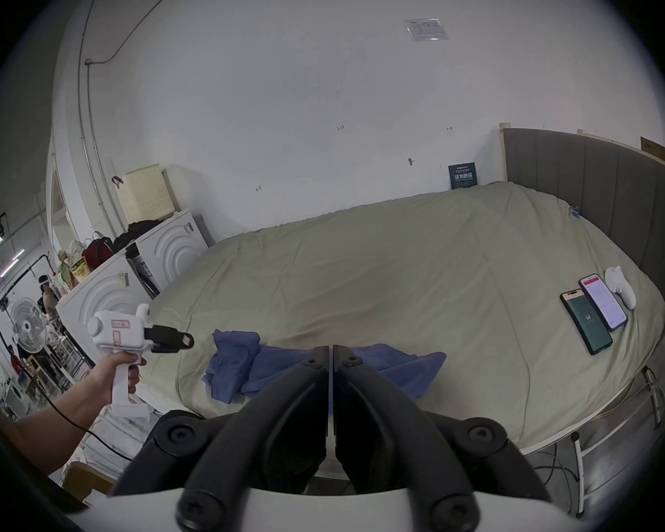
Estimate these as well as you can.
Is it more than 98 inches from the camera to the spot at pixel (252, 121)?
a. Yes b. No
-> b
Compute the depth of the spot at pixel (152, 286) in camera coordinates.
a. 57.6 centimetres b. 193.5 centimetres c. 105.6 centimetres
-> c
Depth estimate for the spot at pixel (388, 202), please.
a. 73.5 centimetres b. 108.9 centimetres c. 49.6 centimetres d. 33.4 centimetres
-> b
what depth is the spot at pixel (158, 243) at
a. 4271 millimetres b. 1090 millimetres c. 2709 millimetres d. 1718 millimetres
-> b
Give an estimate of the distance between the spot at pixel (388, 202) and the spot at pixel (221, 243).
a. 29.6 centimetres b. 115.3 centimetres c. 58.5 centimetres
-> b
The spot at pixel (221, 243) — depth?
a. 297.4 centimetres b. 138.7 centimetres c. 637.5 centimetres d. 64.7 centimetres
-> b
